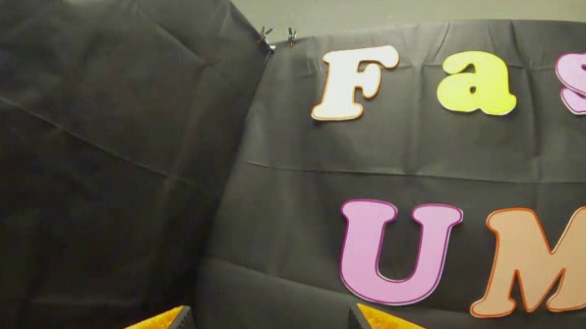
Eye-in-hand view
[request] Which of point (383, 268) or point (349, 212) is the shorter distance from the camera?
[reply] It looks like point (383, 268) is nearer.
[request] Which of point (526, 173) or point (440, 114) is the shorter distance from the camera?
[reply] It looks like point (526, 173) is nearer.
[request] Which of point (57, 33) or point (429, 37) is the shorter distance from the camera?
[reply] It looks like point (57, 33) is nearer.
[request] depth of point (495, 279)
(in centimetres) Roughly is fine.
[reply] Maybe 54 cm.
